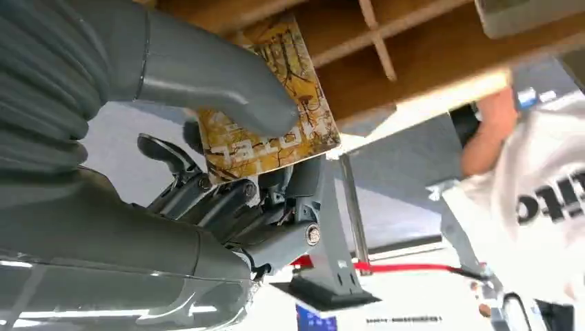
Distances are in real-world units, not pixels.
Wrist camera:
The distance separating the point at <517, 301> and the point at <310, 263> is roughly 1.08 metres.
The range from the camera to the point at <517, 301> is 1.48 metres.
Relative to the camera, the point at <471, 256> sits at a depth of 2.95 metres.
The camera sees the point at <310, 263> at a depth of 1.32 metres.
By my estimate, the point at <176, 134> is 1.82 metres from the camera.
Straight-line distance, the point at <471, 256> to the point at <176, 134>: 2.94 metres.
